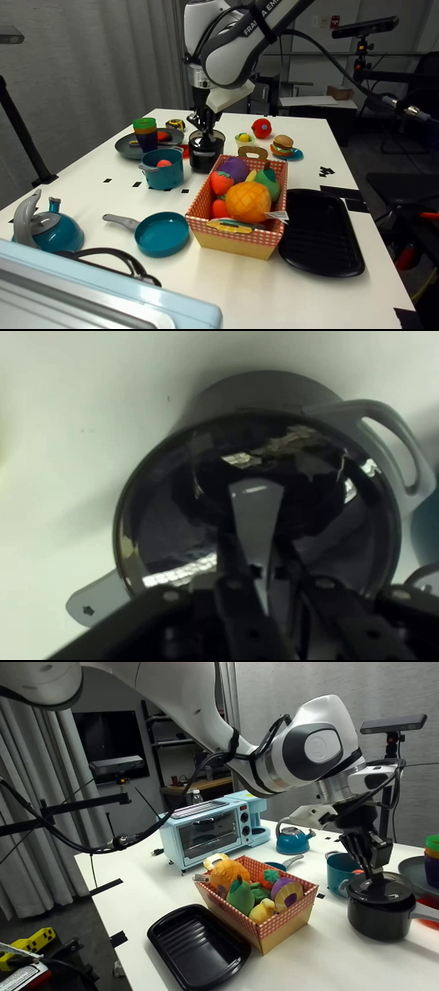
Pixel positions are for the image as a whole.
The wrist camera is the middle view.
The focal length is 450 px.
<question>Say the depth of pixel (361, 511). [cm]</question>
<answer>18.1 cm.</answer>
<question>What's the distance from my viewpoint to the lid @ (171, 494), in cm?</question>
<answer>18.8 cm.</answer>
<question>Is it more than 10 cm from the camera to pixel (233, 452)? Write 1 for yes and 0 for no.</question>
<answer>1</answer>
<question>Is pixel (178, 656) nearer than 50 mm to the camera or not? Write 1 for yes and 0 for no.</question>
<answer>0</answer>
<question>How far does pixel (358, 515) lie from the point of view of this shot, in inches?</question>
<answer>7.1 in.</answer>
